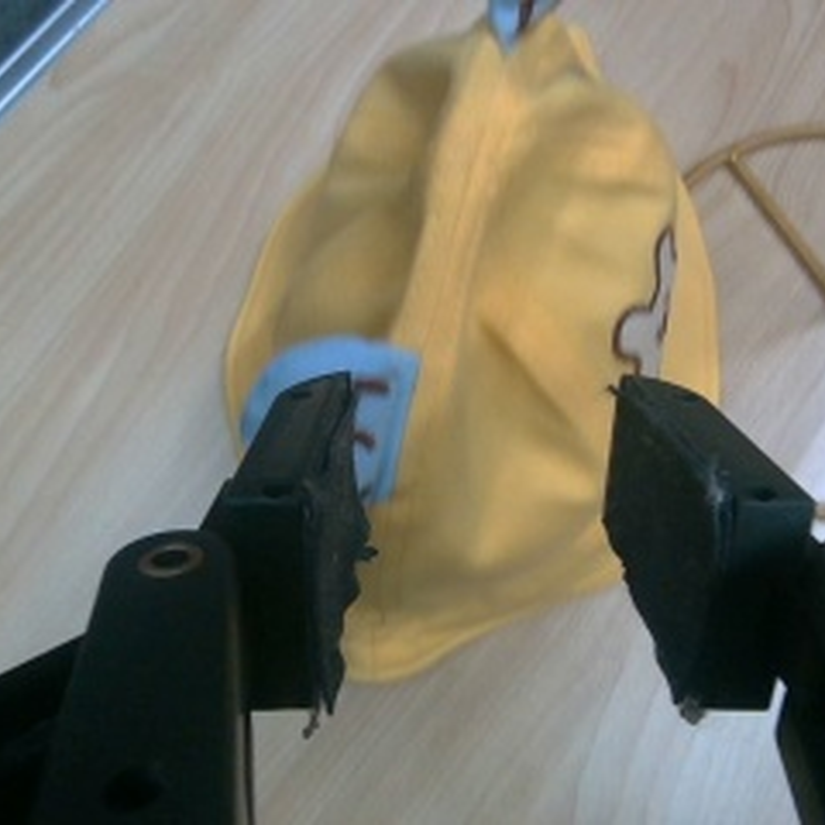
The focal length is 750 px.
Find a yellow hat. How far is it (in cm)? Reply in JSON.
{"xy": [455, 276], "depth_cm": 17.0}
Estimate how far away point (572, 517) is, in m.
0.211
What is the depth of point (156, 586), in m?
0.068
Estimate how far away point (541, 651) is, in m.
0.264
